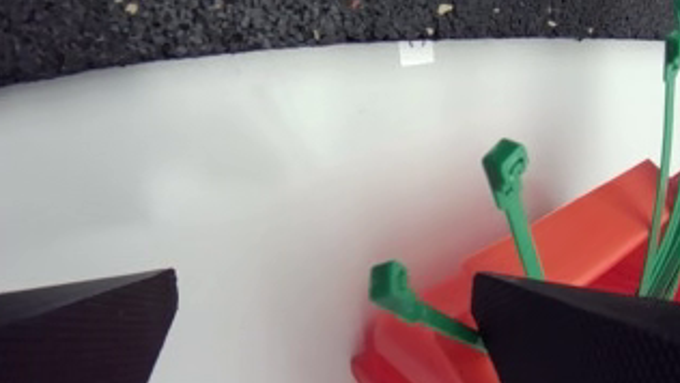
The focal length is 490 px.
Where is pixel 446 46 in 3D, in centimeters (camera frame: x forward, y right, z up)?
(17.0, 3.9, 5.3)

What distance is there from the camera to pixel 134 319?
0.271 ft

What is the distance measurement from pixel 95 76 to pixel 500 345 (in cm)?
12.0

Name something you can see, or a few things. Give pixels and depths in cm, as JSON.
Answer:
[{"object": "red box", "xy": [588, 250], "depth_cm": 13.8}]

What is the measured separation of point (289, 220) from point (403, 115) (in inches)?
2.13

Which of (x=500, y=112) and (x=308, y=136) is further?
(x=500, y=112)

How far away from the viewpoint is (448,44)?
170 millimetres

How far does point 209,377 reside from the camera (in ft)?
0.533

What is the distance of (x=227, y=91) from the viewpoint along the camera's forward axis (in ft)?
0.456

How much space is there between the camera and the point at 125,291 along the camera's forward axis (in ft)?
0.261

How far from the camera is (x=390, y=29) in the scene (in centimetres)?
14.5

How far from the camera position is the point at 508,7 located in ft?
0.539

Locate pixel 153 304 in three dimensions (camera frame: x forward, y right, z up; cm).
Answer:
(9.1, -3.7, -2.3)

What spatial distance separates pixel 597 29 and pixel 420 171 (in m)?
0.109

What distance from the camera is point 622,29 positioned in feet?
0.661

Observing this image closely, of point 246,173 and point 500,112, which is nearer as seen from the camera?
point 246,173

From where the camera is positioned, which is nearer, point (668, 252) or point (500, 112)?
point (668, 252)

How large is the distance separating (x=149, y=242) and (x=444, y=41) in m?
0.122
